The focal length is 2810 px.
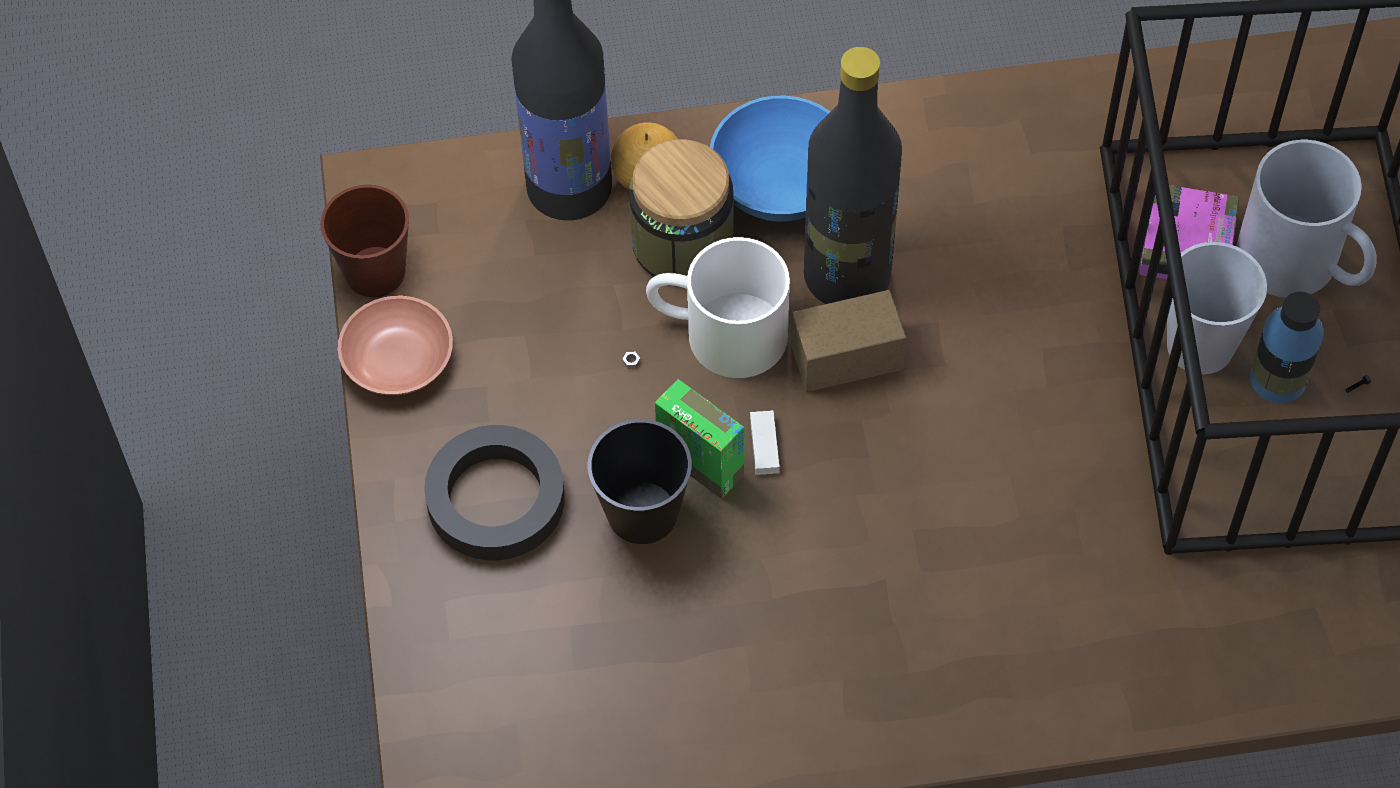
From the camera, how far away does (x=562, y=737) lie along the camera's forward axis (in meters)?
2.217

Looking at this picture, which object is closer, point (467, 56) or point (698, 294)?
point (698, 294)

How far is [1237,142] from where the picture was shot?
97.71 inches

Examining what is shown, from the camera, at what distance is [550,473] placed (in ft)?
7.575

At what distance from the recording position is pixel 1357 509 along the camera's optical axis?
2.244 m

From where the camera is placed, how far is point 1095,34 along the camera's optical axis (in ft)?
10.875

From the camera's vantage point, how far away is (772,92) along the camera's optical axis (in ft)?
10.755

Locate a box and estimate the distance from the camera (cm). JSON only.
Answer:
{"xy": [705, 437], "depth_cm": 225.6}

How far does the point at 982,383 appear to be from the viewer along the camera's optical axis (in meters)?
2.375

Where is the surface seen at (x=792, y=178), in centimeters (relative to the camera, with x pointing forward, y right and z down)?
(247.7, 8.2, -19.0)

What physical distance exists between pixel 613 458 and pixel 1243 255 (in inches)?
21.51

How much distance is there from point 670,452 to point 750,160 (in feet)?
1.096

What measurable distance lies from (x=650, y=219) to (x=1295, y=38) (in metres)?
0.563

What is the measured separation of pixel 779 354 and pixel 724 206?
0.134 meters

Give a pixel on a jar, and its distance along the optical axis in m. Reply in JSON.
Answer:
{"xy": [679, 205], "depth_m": 2.345}

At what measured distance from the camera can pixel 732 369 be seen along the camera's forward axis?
236.8cm

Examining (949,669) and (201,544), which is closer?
(949,669)

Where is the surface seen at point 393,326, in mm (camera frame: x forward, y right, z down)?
(2404, -262, -58)

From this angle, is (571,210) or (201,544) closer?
(571,210)
